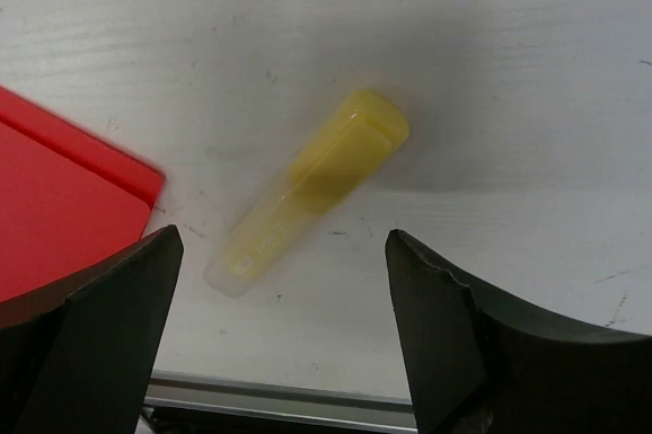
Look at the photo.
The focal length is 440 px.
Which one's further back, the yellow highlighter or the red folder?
The red folder.
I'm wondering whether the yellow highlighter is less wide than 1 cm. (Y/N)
N.
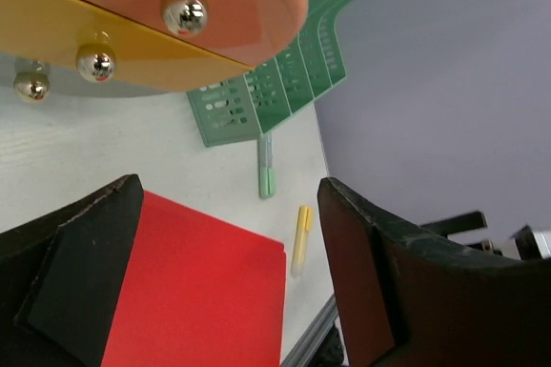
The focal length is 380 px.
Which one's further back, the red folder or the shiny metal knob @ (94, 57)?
The red folder.
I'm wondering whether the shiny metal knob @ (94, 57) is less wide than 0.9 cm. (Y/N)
N.
